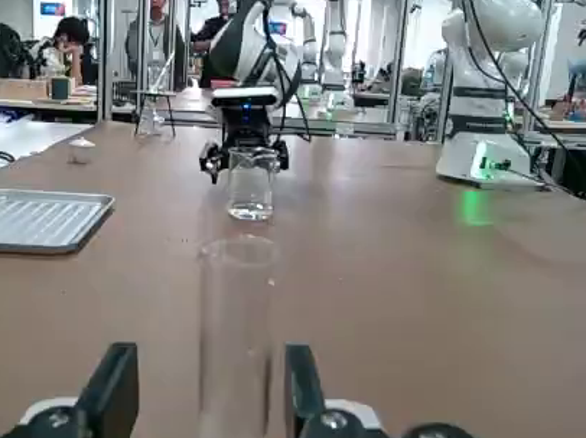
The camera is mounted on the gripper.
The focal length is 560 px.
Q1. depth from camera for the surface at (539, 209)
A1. ~1.06 metres

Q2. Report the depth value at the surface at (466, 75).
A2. ~1.25 metres

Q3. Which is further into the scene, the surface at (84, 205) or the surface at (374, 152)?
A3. the surface at (374, 152)

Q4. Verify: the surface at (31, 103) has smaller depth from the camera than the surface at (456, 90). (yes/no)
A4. no

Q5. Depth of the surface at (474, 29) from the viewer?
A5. ~1.19 metres

